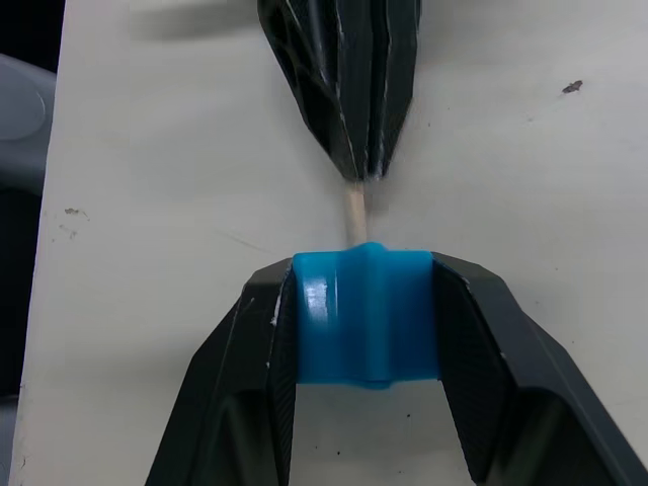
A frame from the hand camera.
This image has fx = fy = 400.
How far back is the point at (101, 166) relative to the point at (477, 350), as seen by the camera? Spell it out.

two inches

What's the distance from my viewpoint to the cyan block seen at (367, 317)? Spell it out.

three inches

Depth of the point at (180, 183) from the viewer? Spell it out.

four inches

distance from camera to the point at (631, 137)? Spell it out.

five inches

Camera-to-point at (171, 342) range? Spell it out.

four inches

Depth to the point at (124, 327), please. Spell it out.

four inches

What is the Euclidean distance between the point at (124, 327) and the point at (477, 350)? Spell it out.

three inches

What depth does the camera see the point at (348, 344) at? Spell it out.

three inches

